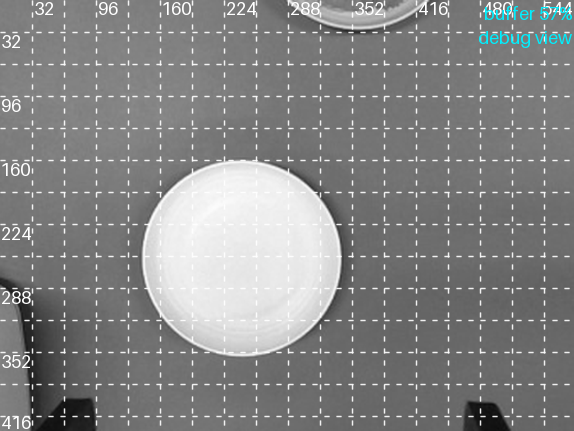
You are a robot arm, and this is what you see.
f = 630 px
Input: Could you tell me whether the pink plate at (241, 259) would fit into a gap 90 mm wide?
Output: No
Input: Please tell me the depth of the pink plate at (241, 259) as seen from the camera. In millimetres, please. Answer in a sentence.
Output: That's 655 mm.
